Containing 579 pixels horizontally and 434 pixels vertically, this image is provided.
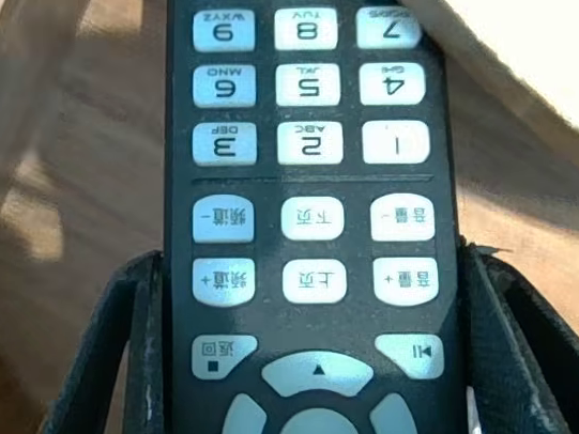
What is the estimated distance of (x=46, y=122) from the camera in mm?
204

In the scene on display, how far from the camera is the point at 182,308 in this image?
0.087 meters

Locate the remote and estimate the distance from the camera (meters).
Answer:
[308,99], 0.096 meters

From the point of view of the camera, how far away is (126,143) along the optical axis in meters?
0.207

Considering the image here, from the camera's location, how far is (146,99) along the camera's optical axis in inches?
8.07

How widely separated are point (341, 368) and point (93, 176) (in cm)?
14.1

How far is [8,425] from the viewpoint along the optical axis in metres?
0.195

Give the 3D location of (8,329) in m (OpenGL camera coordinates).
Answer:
(-0.092, -0.037, -0.215)

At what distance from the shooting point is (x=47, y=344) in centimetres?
21.6

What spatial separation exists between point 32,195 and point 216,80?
0.132m

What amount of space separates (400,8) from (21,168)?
14.3cm

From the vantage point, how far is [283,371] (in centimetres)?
8.6

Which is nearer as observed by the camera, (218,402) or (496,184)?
(218,402)

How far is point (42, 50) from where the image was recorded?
0.175m

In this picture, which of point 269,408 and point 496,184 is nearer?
point 269,408

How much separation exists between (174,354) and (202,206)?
0.064ft

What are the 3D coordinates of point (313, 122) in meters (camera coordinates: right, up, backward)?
(0.003, 0.012, -0.095)
